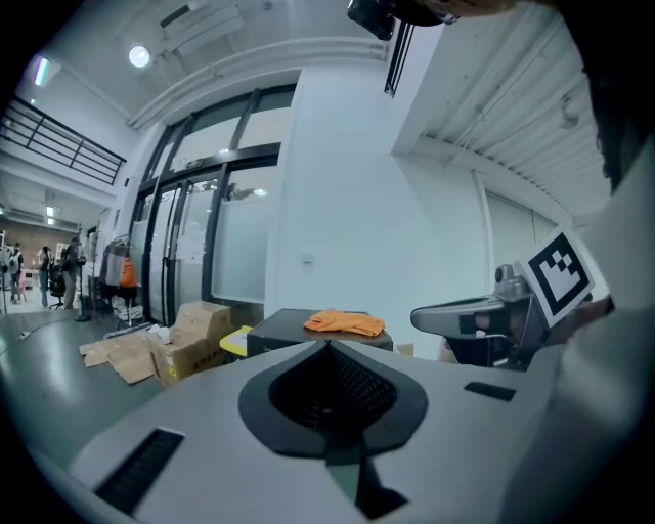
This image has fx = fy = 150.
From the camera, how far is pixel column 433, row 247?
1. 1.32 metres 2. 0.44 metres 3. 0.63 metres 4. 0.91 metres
1.
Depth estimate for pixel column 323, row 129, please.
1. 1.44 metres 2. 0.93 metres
1.
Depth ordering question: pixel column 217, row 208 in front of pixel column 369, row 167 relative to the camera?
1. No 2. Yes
1.
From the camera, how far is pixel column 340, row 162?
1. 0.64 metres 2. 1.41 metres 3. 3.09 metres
2.
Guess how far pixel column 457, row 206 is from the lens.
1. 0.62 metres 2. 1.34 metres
2.
